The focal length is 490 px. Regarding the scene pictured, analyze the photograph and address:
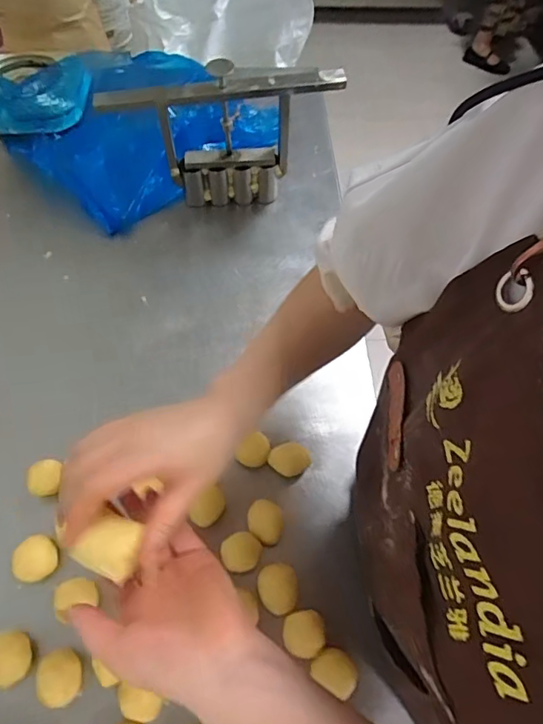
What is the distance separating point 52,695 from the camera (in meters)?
0.462

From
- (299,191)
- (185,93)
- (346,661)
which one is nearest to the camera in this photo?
(346,661)

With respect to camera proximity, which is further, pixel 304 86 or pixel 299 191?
pixel 299 191

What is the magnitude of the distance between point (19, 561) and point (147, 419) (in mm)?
274

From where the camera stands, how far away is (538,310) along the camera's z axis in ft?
0.759

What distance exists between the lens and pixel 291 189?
84.6 centimetres

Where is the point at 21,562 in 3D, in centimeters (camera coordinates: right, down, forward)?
(-26.1, 20.8, 51.9)

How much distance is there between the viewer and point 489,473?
237 mm

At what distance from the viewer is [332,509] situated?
1.909ft

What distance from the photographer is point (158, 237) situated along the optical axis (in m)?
0.775

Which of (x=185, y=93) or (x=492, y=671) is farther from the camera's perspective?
(x=185, y=93)

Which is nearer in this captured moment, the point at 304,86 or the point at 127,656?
the point at 127,656

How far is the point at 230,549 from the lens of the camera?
0.528 m

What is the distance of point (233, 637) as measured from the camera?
316mm

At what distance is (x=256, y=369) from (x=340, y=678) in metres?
0.306

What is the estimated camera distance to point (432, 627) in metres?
0.261

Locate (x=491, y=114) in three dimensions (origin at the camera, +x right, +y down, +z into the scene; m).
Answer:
(0.110, -0.124, 0.243)

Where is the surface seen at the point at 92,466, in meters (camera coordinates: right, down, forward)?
(-0.123, 0.071, 0.341)

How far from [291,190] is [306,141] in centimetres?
11.9

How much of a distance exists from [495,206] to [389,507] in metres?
0.191

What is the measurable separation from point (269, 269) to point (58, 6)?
0.687m

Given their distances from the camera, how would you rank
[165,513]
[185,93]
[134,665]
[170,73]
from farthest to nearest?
[170,73] > [185,93] > [165,513] > [134,665]

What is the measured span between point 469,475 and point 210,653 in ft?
0.625
